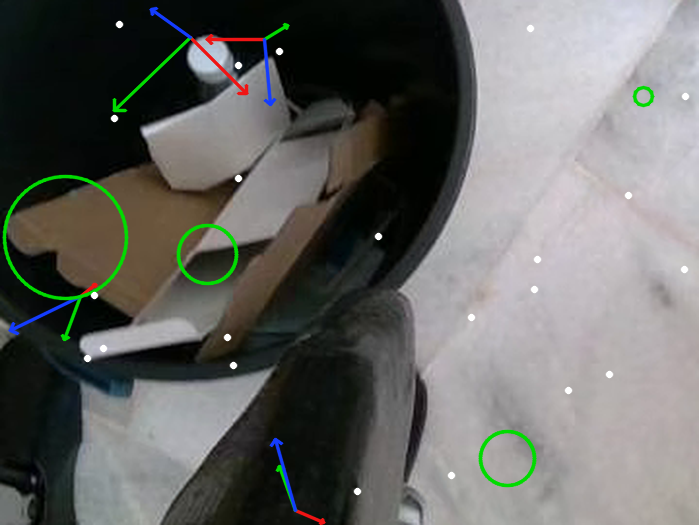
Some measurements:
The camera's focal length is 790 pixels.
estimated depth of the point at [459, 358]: 67.1 cm
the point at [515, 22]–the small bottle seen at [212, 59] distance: 28.1 cm
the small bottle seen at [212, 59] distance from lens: 57.1 cm
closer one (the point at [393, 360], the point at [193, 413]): the point at [393, 360]
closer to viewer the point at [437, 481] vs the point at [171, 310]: the point at [171, 310]
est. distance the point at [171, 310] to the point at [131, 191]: 18.6 cm
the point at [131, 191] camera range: 58.8 cm
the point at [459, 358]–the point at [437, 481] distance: 10.4 cm
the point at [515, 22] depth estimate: 69.5 cm
